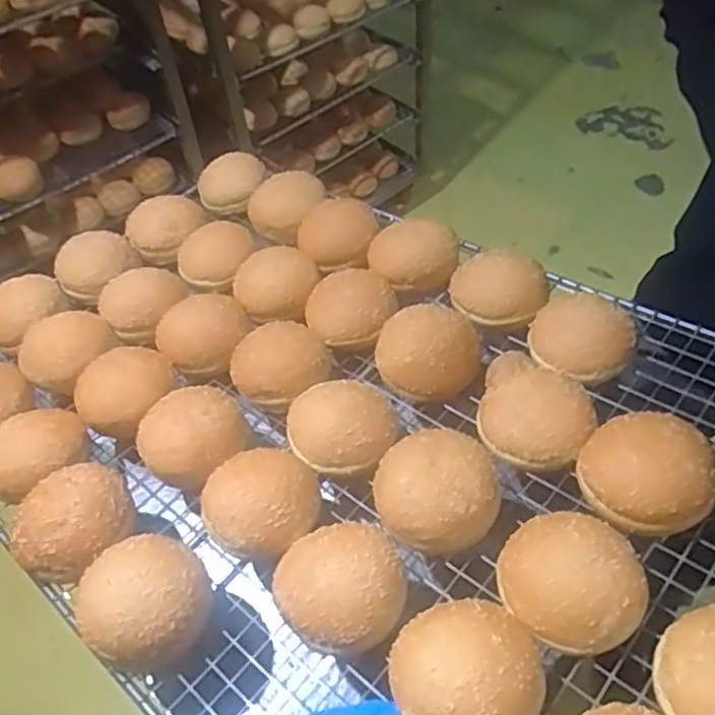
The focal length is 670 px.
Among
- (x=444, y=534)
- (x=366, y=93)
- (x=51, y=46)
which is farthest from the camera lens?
(x=366, y=93)

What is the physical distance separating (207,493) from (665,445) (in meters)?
0.35

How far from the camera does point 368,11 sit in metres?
1.63

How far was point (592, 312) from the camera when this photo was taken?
594mm

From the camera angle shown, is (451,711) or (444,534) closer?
(451,711)

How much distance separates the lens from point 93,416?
62.7cm

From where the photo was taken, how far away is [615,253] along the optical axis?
6.812 feet

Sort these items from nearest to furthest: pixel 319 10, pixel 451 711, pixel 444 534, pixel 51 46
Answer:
pixel 451 711
pixel 444 534
pixel 51 46
pixel 319 10

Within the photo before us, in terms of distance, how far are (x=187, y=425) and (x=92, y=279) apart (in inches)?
11.57

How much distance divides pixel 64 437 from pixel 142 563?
18.2 centimetres

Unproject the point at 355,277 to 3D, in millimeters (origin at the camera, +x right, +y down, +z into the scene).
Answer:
(-2, -83, 691)

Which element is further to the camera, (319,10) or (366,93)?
(366,93)

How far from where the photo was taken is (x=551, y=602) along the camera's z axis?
0.43 m

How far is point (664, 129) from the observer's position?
2.42 metres

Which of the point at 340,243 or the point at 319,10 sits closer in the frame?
the point at 340,243

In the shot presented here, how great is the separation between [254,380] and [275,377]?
2.1cm

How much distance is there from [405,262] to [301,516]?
0.30 metres

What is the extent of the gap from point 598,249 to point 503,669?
6.233ft

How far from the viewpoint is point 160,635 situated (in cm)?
46.1

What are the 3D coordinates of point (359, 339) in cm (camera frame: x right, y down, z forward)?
(0.2, -1.8, 66.3)

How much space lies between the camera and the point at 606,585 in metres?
0.43

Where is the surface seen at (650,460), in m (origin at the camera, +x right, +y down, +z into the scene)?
(0.209, 0.073, 0.476)

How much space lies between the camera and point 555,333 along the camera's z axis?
599mm
